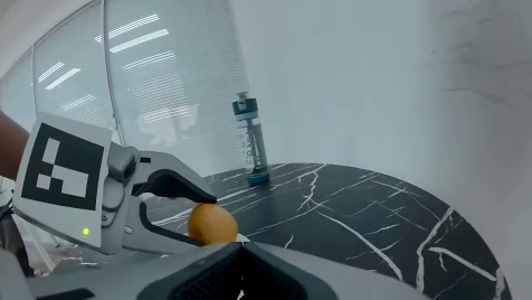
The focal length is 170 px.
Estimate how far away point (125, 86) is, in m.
1.12
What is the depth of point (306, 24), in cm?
64.6
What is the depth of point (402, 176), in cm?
35.8
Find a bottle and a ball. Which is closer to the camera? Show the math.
Bottle: at (254, 142), depth ≈ 46.4 cm
Ball: at (212, 225), depth ≈ 19.4 cm
Compare the depths: 19.4 < 46.4
Closer to the camera: ball
